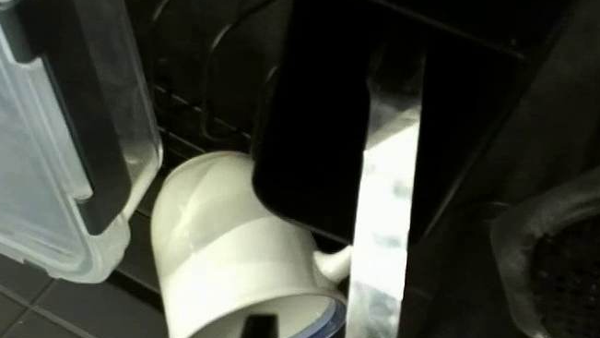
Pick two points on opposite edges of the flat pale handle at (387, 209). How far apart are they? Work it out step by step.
Real size ≈ 1.6 cm
Endpoints: (357, 207), (410, 212)
Apparent size = √((410 − 357)² + (212 − 207)²) = 53 px
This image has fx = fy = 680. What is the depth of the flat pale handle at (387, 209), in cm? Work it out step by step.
Depth = focal length × real size / apparent size = 680 × 1.6 / 53 = 20.5 cm
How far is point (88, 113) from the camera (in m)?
0.239
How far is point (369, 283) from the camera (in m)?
0.208
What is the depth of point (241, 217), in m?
0.317
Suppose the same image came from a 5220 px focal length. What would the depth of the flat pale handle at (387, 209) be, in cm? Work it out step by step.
Depth = focal length × real size / apparent size = 5220 × 1.6 / 53 = 157.6 cm
